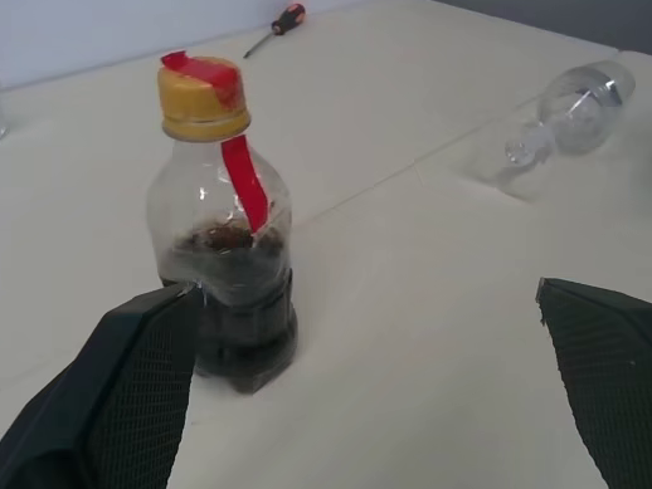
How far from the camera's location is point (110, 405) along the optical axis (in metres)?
0.062

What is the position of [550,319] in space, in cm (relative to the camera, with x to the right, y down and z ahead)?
(4.5, 1.5, 9.9)

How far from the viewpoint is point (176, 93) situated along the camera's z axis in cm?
17.3

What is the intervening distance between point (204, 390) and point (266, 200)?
12.3cm

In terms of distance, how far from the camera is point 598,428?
0.263 ft

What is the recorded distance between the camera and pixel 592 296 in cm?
8.4

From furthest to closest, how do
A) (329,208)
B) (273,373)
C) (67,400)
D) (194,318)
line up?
(329,208) → (273,373) → (194,318) → (67,400)

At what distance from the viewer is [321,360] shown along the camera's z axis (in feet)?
0.954

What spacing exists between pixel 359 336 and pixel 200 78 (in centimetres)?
18.6

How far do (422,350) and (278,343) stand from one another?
0.302ft

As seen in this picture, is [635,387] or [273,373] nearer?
[635,387]

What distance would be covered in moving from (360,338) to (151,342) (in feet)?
0.779

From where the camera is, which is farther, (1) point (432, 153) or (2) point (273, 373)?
(1) point (432, 153)

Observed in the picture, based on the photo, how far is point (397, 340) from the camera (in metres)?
0.303

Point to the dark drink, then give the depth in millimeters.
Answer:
[239,323], 234 millimeters

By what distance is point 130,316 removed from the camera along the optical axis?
0.076 meters

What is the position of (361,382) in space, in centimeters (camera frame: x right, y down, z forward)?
(2.0, 7.9, 28.0)

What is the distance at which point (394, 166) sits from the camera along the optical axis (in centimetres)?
45.5
